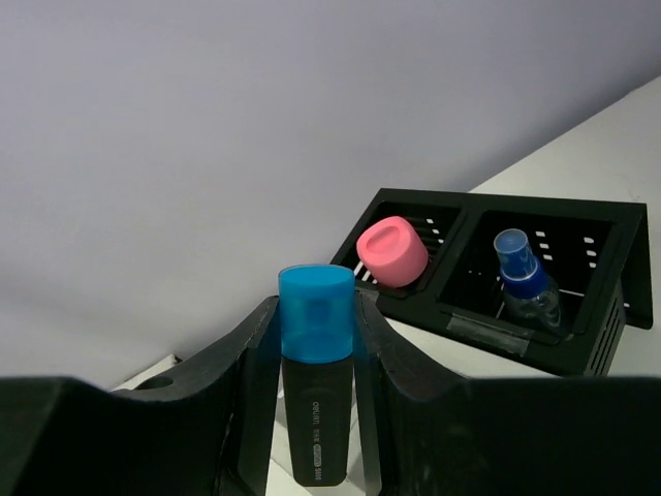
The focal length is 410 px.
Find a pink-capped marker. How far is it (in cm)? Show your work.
Position in the image: (392, 251)
Endpoints: (374, 225), (412, 282)
Apparent span = √((412 - 374)² + (282 - 225)²) = 69 px
True span ≈ 4.6 cm
Distance from the camera = focal length · true span / apparent span = 410 · 4.6 / 69 = 27.3 cm
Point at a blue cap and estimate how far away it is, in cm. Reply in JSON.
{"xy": [317, 318], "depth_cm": 13.5}
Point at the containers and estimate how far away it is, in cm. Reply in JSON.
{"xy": [578, 346], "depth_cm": 18.7}
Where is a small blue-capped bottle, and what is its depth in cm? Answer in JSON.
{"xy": [525, 274], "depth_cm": 22.1}
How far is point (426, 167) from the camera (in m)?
0.474
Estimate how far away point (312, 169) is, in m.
0.448
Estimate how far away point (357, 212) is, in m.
0.493
